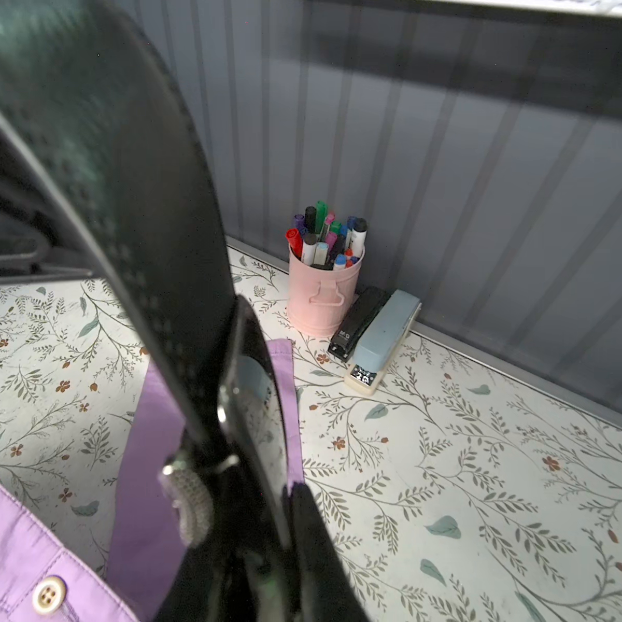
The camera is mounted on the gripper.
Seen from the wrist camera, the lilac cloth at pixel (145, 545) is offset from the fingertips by 11.1 cm left.
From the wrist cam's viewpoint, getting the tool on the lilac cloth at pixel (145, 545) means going down.
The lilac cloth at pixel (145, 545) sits 32.3 cm from the camera.
